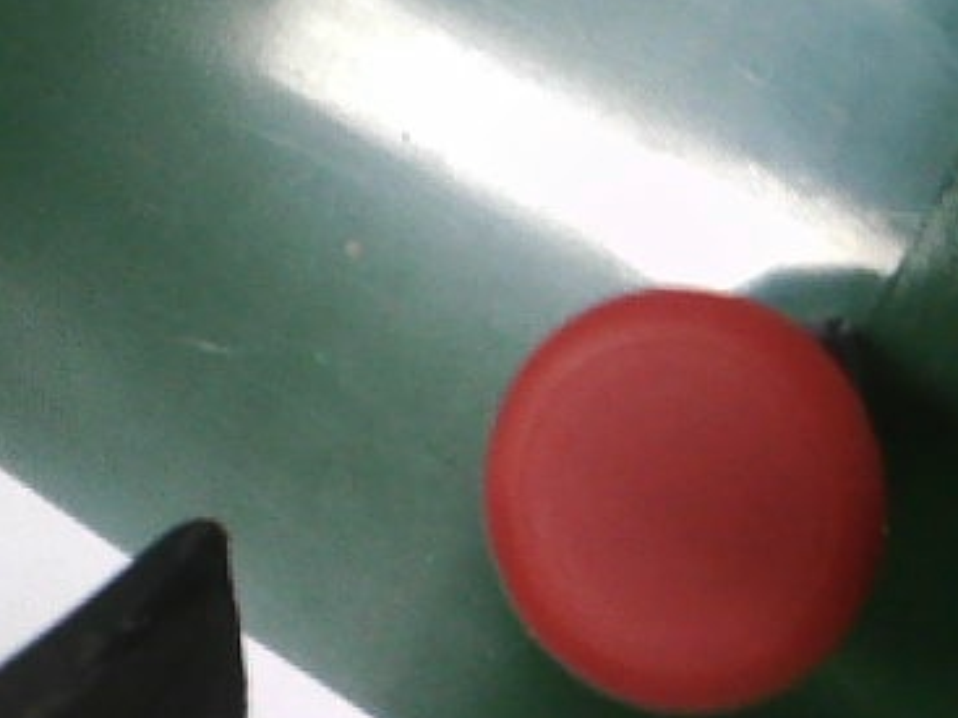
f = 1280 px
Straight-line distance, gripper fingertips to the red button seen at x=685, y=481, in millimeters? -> My estimate: 17 mm.
